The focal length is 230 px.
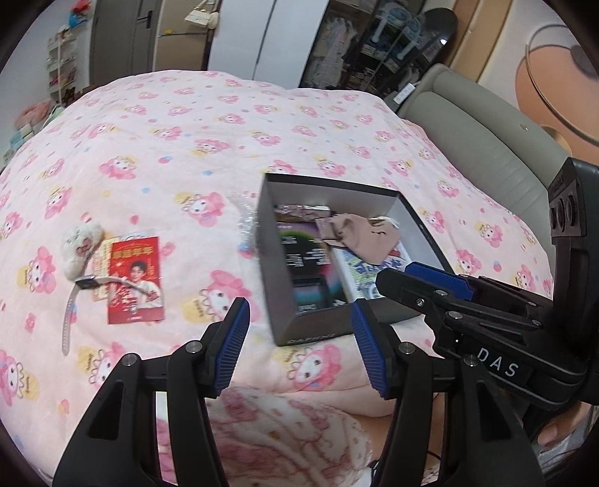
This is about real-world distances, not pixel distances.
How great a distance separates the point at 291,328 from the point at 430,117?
1362mm

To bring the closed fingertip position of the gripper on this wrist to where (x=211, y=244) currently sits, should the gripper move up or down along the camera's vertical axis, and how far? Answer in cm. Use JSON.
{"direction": "up", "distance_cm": 3.4}

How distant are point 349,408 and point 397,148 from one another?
851mm

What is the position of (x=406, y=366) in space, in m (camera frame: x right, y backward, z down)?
(0.037, -0.065, 0.042)

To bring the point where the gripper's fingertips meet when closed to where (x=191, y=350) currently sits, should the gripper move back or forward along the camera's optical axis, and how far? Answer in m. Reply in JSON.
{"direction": "back", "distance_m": 0.058}

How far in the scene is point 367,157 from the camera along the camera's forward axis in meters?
0.714

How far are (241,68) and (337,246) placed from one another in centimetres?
181.5

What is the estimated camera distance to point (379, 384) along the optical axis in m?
0.067

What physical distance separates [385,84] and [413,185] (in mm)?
1665

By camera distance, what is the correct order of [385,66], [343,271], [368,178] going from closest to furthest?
1. [343,271]
2. [368,178]
3. [385,66]

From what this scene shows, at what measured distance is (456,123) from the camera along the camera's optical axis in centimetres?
87.8

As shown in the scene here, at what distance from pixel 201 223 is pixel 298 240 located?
0.172m

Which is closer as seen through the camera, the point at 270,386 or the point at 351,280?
the point at 270,386

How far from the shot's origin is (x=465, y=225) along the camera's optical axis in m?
0.550

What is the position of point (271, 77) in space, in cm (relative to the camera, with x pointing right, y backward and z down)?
(-21.7, -151.6, -136.0)

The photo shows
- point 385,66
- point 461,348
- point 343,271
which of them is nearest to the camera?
point 461,348

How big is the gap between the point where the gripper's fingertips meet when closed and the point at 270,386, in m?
0.186

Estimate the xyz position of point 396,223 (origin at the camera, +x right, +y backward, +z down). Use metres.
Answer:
(0.217, -0.475, -0.045)

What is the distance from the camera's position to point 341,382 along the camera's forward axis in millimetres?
274

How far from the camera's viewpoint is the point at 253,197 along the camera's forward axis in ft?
1.479

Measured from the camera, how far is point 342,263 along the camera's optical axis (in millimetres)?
376

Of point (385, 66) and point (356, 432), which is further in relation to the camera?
point (385, 66)

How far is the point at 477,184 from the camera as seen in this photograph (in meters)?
0.773

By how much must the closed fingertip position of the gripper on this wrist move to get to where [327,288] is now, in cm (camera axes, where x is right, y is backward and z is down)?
(4.1, -18.7, 2.7)

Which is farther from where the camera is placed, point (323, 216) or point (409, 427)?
point (323, 216)

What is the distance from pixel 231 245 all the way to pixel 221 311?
0.381 ft

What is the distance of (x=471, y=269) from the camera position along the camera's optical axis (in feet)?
1.549
